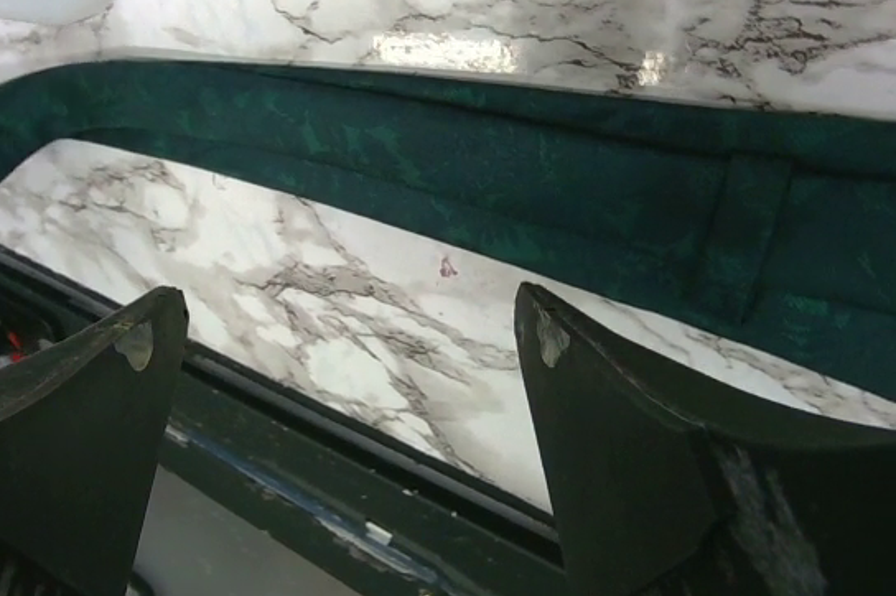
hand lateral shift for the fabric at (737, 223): 4 inches to the right
